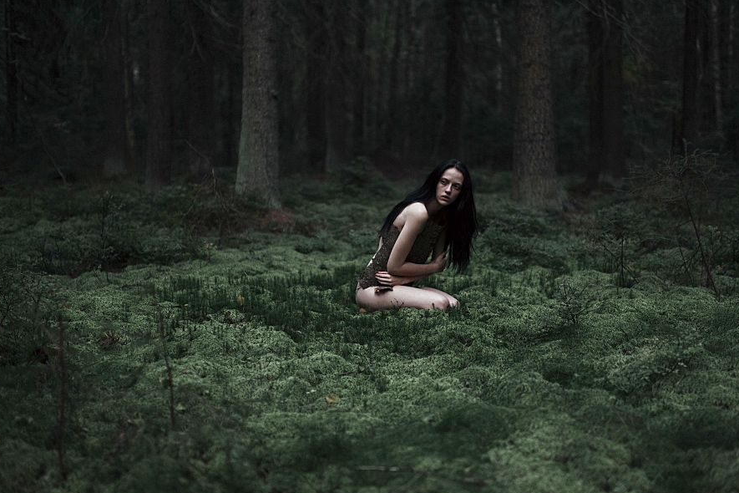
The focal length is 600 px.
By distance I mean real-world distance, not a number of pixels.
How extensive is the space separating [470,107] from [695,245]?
77.4 feet

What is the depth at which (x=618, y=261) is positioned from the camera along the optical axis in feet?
23.4

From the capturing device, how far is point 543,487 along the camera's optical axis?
2720 millimetres

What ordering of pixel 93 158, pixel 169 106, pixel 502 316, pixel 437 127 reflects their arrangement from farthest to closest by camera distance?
pixel 437 127
pixel 93 158
pixel 169 106
pixel 502 316

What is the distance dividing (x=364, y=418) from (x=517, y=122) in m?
9.31

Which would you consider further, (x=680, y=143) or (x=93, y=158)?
(x=93, y=158)

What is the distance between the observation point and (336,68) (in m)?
18.1

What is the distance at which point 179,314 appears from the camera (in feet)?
17.5

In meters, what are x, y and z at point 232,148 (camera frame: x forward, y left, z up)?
(28.27, 6.50, 4.66)

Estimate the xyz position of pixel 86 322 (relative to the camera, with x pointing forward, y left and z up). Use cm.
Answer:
(507, 239, -64)

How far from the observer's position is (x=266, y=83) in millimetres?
11327

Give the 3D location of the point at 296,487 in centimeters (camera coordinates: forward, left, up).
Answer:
(279, 34, -112)

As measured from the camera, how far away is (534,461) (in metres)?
2.92

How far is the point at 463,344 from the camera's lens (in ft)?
15.5

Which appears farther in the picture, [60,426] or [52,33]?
[52,33]

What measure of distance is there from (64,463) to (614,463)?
105 inches

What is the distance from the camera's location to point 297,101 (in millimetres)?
19952

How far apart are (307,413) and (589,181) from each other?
14.6 m

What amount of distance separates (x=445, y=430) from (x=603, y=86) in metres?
14.5

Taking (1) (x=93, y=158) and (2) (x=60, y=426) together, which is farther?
(1) (x=93, y=158)

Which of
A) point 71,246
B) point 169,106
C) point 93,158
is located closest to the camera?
point 71,246

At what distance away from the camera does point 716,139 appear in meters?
15.2

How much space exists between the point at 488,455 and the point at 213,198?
828 cm
